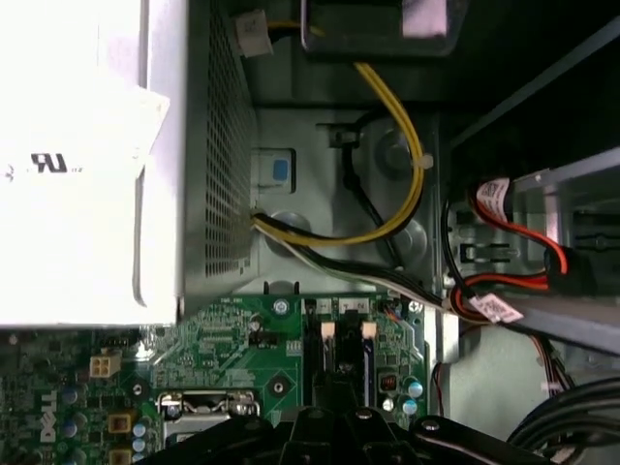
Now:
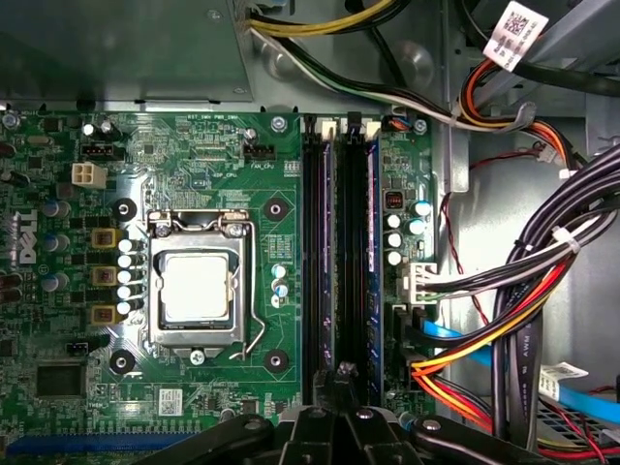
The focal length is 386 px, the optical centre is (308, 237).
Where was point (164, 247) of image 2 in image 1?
[175, 430]
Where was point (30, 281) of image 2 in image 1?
[49, 459]
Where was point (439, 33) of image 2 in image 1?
[432, 206]
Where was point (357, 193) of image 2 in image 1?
[354, 379]
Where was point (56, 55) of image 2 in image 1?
hidden
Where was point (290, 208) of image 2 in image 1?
[291, 386]
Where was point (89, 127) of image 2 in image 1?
hidden
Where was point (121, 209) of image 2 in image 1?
[135, 390]
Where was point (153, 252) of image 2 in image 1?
[165, 435]
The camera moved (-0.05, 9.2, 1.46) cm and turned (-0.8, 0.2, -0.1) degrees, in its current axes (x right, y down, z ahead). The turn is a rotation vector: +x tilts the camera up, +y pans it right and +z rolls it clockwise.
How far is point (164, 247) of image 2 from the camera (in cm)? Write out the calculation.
In image 1: (175, 430)
Lens distortion: small
With the camera's turn undone = (175, 430) rotated by (0.8, -0.2, 0.1) degrees = (174, 423)
Shift in y = 423 - 247 = 176 px
Pixels from centre = 423 - 237 = 186 px
Depth = (focal length × move down - pixels from centre × move ahead) / shift = (386 × 9.2 - 186 × 1.46) / 176 = (3551.2 - 271.56) / 176 = 3279.64 / 176 = 18.6 cm
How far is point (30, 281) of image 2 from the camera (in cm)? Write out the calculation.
In image 1: (49, 459)
Lens distortion: small
With the camera's turn undone = (49, 459) rotated by (0.8, -0.2, 0.1) degrees = (49, 452)
Shift in y = 452 - 281 = 171 px
Pixels from centre = 452 - 237 = 215 px
Depth = (focal length × move down - pixels from centre × move ahead) / shift = (386 × 9.2 - 215 × 1.46) / 171 = (3551.2 - 313.9) / 171 = 3237.3 / 171 = 18.9 cm
